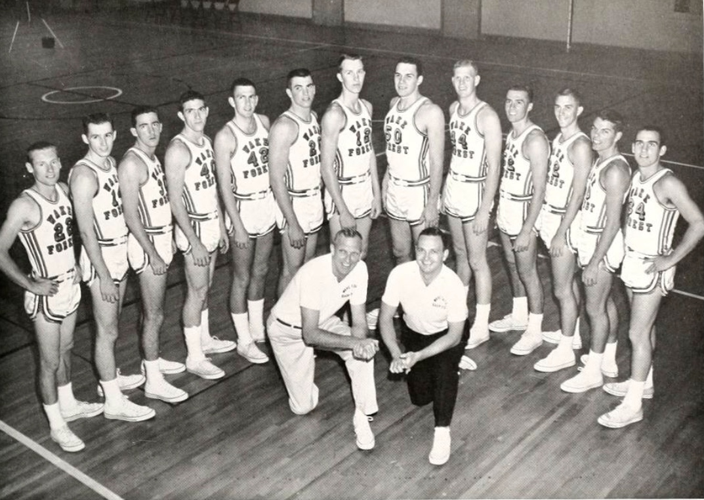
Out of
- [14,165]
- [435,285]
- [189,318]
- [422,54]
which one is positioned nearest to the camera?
[435,285]

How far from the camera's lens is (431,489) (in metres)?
4.73

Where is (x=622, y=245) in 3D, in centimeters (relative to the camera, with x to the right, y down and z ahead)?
(183, -3, 541)

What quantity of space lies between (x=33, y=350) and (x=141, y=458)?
1942 millimetres

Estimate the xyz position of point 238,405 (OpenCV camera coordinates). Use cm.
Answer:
(-81, 110, 566)

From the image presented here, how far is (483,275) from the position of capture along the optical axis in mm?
6277

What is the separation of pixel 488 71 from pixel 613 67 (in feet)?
8.68

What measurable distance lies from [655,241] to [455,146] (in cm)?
179

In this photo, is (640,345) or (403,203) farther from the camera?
(403,203)

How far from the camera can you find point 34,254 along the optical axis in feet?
15.8

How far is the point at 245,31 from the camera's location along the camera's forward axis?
23.0 m

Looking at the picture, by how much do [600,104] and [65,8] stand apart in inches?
782

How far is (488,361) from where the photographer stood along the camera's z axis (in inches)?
243

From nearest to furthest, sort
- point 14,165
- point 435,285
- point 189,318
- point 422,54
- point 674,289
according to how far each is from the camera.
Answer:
1. point 435,285
2. point 189,318
3. point 674,289
4. point 14,165
5. point 422,54

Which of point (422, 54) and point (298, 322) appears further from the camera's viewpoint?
point (422, 54)

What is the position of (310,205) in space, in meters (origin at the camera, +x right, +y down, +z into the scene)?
(-0.33, -0.35, 6.30)

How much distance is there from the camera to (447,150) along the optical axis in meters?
12.1

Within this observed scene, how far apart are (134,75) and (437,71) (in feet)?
21.8

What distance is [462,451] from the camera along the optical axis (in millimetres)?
5094

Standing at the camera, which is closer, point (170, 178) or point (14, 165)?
point (170, 178)

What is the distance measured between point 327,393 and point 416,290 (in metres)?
1.21

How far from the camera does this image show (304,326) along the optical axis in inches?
199

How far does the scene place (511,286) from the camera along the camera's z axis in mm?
7410
